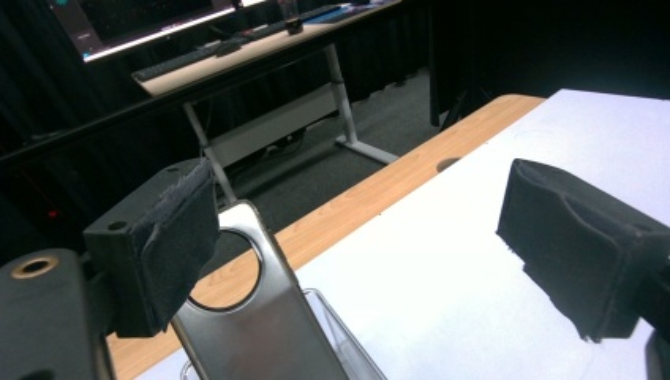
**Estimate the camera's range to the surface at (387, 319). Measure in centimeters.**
29.2

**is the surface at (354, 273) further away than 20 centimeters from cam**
yep

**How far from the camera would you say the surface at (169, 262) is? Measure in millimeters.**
75

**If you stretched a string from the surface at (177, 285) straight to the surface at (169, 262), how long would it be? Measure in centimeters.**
0.7

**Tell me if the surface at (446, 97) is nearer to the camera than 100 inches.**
yep

